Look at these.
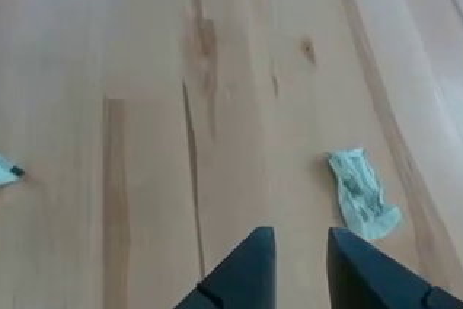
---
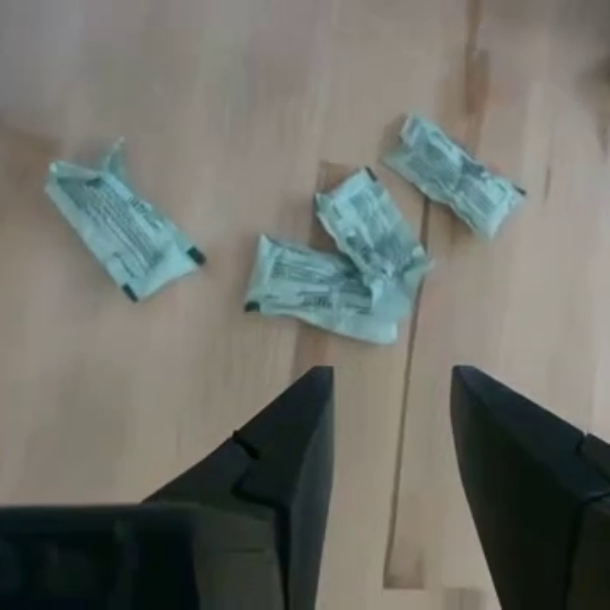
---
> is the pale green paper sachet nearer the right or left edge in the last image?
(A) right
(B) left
A
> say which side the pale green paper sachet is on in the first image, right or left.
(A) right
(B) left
A
